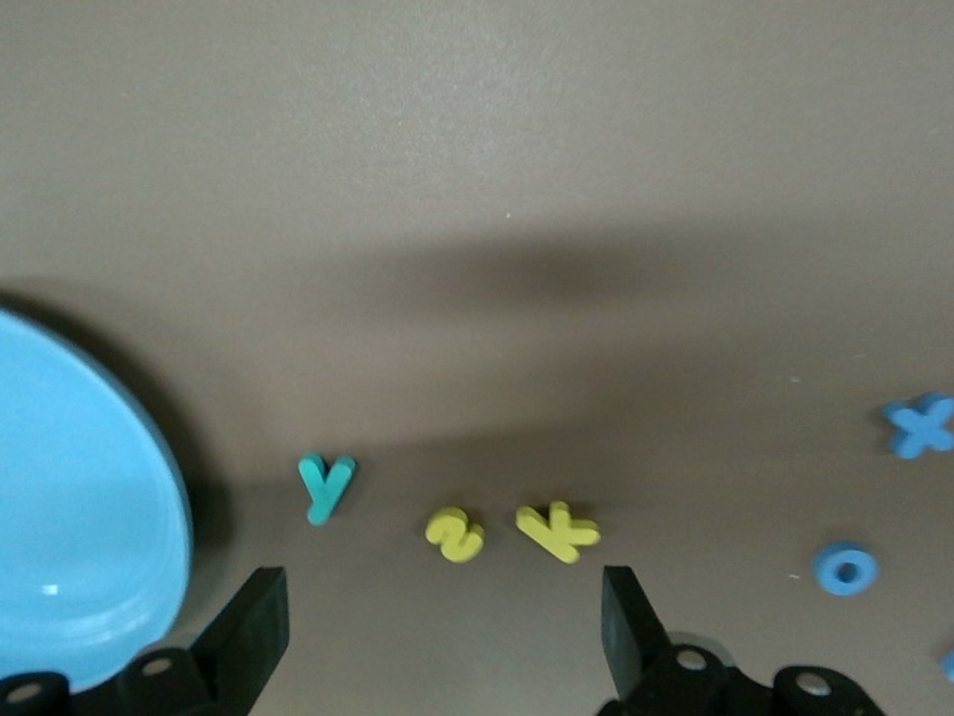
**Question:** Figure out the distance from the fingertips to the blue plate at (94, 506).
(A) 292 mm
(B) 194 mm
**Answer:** (B)

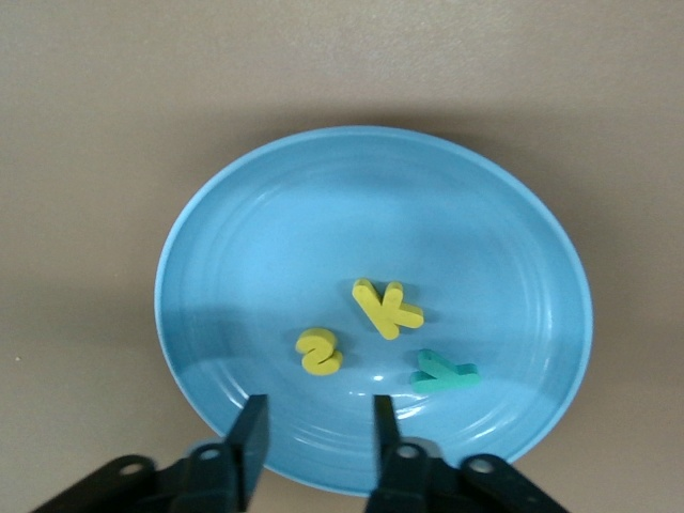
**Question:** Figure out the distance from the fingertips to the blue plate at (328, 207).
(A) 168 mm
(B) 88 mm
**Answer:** (B)

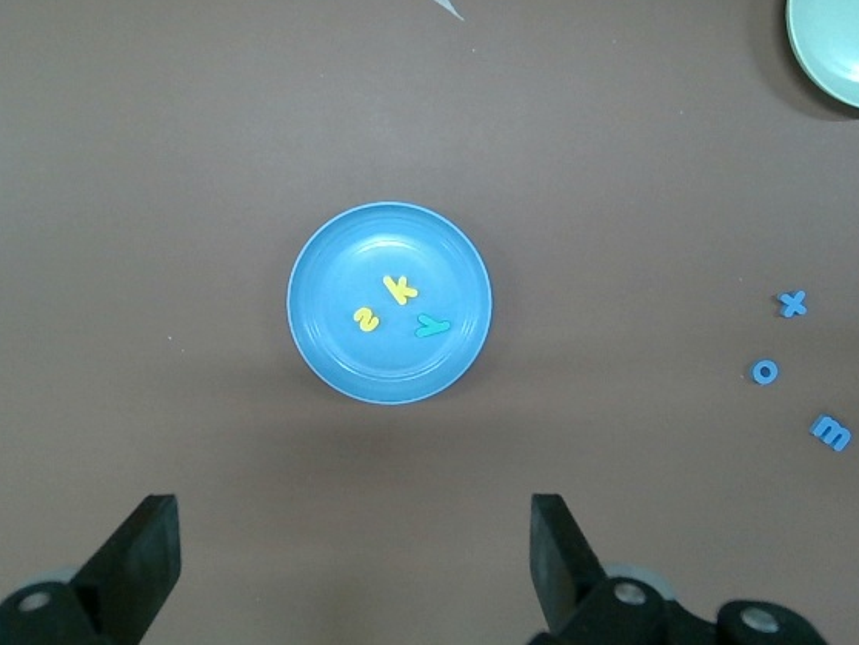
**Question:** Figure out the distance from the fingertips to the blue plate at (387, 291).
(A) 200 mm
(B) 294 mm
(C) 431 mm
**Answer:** (C)

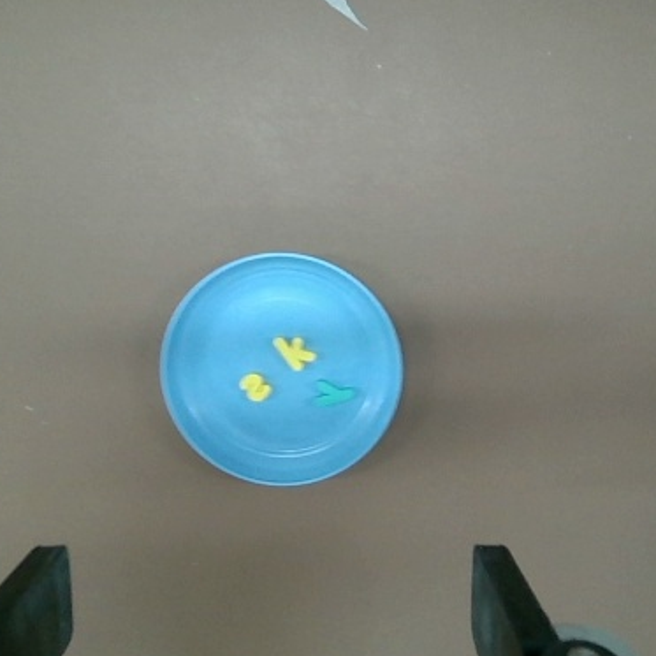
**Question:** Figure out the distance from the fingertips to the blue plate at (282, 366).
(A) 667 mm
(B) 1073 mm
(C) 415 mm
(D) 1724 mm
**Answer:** (C)

